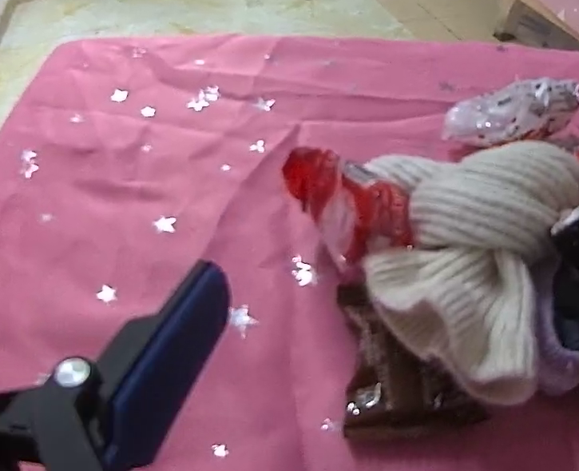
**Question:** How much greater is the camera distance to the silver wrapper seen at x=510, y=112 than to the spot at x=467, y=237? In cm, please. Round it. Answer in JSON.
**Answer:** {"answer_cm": 7}

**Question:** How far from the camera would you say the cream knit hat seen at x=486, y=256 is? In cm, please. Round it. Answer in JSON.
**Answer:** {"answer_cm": 14}

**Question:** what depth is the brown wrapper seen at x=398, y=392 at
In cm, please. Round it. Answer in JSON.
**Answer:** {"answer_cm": 15}

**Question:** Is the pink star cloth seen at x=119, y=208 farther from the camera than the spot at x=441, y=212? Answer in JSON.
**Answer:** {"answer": true}

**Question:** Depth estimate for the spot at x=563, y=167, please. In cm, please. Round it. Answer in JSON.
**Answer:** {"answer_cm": 15}

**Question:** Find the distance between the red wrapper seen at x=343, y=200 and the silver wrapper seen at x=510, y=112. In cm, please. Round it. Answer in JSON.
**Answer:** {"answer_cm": 11}

